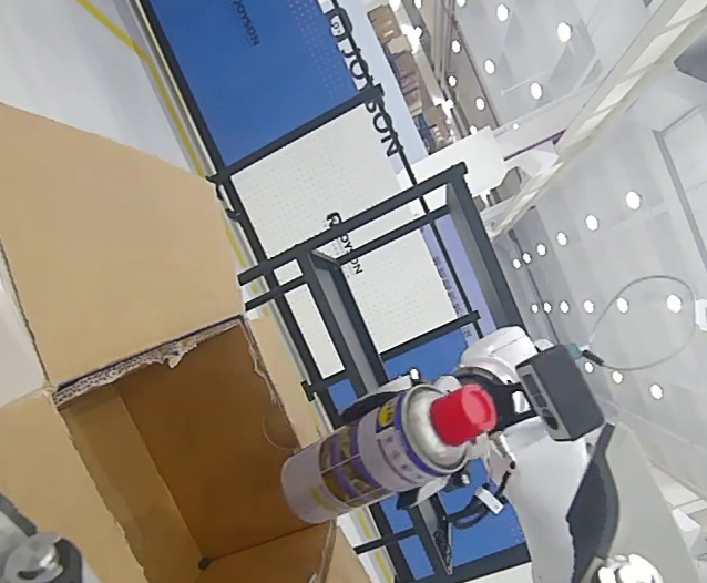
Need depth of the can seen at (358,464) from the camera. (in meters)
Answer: roughly 0.360 m
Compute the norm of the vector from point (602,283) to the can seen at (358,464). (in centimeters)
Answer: roughly 673.0 cm
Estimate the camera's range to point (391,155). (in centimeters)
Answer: roughly 334.8 cm
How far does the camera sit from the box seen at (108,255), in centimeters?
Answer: roughly 27.9 cm
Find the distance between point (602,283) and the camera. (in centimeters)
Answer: roughly 641.5 cm
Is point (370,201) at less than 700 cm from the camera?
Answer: yes
